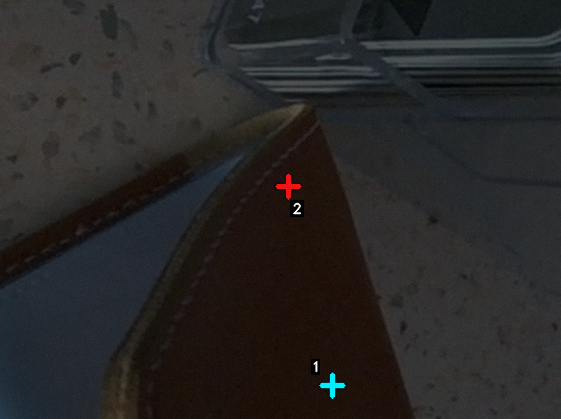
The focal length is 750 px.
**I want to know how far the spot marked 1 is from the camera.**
0.108 metres

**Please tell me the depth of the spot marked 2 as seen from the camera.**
0.109 metres

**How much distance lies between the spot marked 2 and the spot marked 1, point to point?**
0.029 metres

